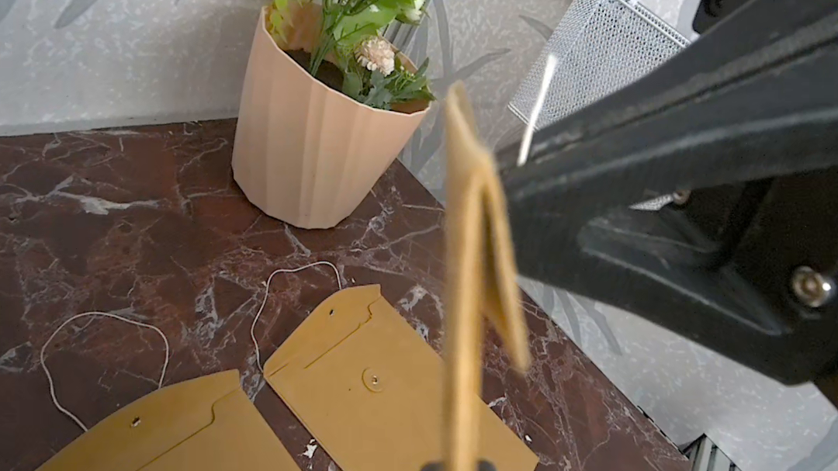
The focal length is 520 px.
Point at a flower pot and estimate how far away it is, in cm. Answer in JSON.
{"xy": [314, 145], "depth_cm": 52.8}
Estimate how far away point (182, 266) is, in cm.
49.3
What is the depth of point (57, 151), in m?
0.51
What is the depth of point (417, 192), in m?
0.81
